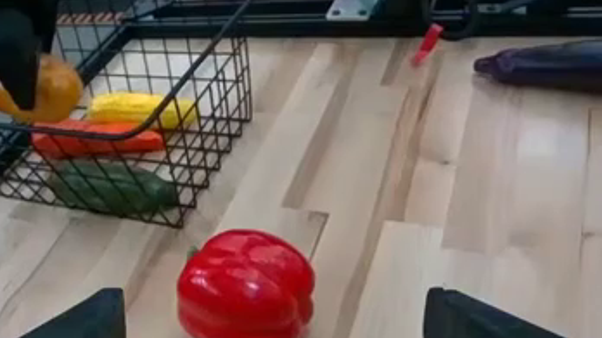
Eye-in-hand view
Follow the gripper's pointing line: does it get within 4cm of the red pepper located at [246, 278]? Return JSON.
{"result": false}
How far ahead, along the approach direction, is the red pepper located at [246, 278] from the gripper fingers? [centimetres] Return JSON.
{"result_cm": 20.7}
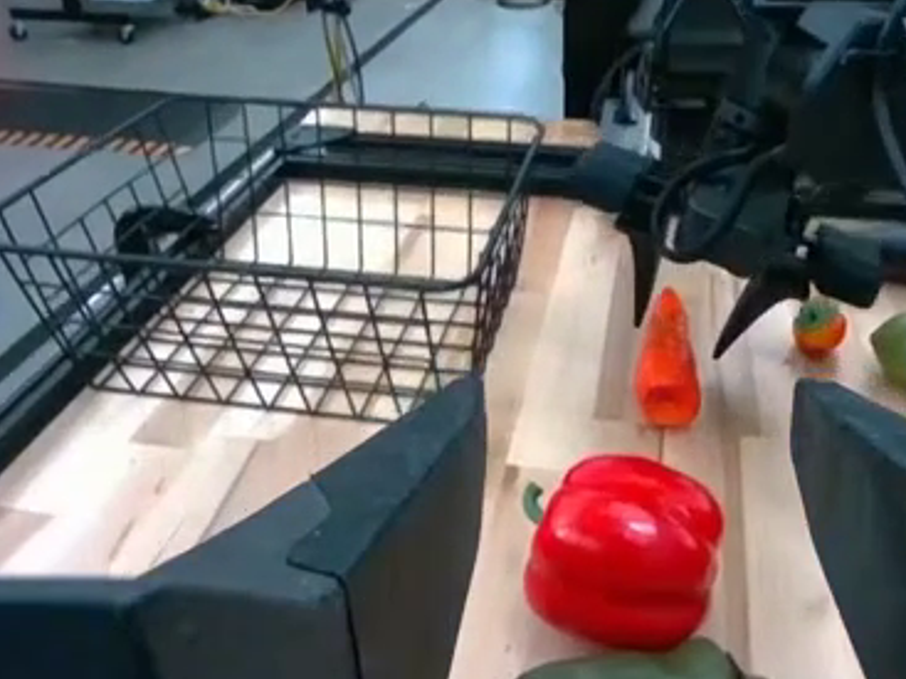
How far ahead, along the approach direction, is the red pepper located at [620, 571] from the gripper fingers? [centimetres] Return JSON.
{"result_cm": 16.7}
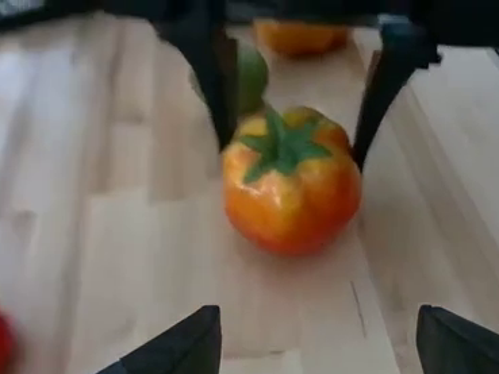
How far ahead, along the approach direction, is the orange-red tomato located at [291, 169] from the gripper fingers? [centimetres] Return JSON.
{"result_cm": 12.1}
